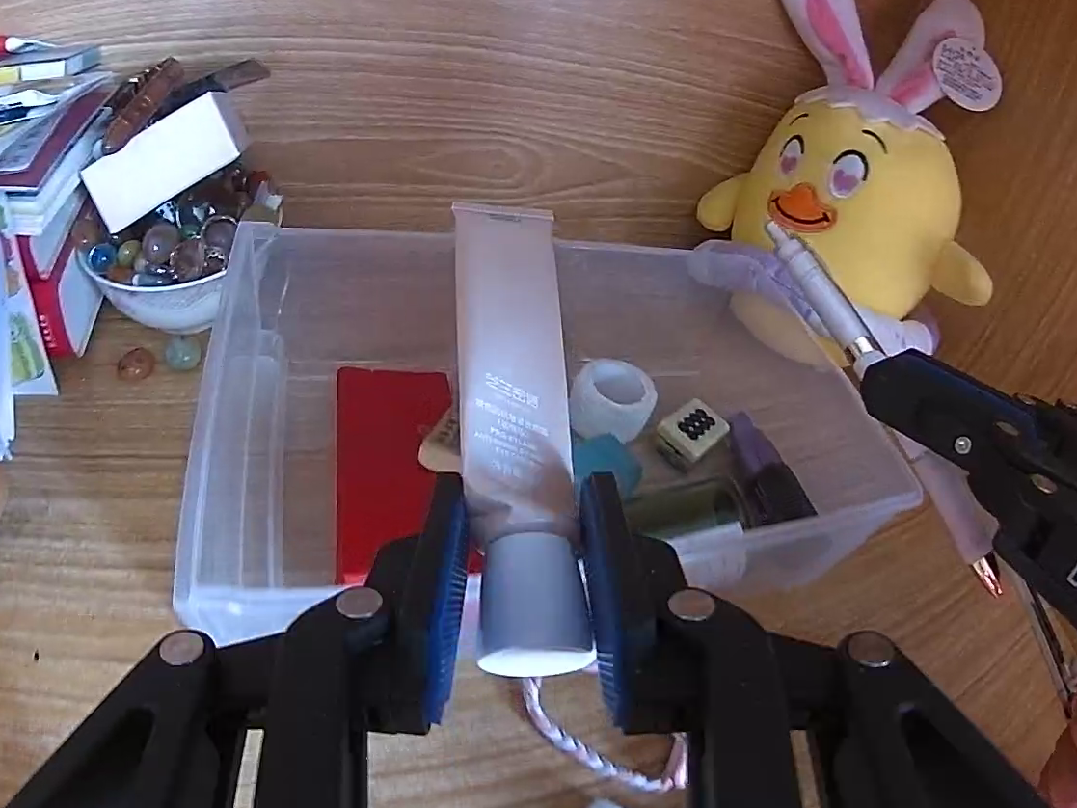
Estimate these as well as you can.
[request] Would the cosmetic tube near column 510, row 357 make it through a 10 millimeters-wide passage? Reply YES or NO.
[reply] NO.
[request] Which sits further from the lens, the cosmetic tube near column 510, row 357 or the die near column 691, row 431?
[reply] The die.
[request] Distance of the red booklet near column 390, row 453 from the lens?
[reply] 0.230 meters.
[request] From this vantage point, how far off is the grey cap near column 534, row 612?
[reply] 0.097 meters.
